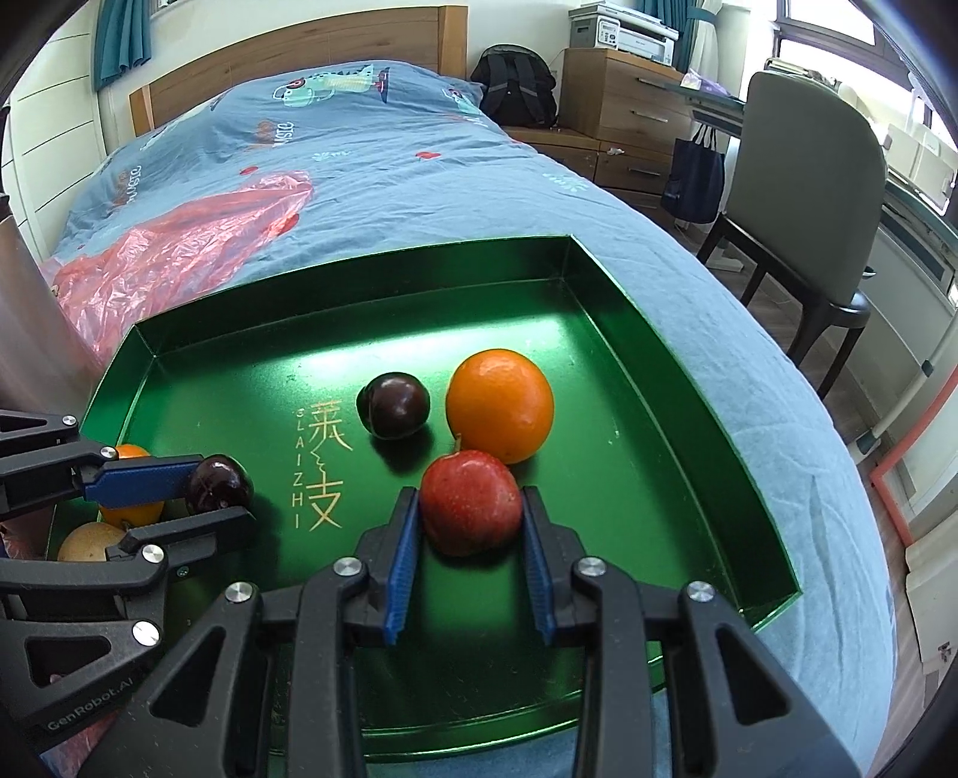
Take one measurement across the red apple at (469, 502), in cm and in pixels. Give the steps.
Actual size: about 3.2 cm
Edge pixels: (457, 452), (482, 551)
Size in the image = sqrt((482 - 457)^2 + (551 - 452)^2) = 102 px
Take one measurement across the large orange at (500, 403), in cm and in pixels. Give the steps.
Actual size: about 3.9 cm
Edge pixels: (448, 385), (553, 423)
Size in the image = sqrt((553 - 448)^2 + (423 - 385)^2) = 112 px
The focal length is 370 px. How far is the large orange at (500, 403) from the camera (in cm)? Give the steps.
Depth = focal length * actual size / size in the image = 370 * 3.9 / 112 = 12.9 cm
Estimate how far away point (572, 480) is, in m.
0.136
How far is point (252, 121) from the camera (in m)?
0.668
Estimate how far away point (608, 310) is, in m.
0.177
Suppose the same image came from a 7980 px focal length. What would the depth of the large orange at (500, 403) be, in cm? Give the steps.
Depth = focal length * actual size / size in the image = 7980 * 3.9 / 112 = 277.9 cm
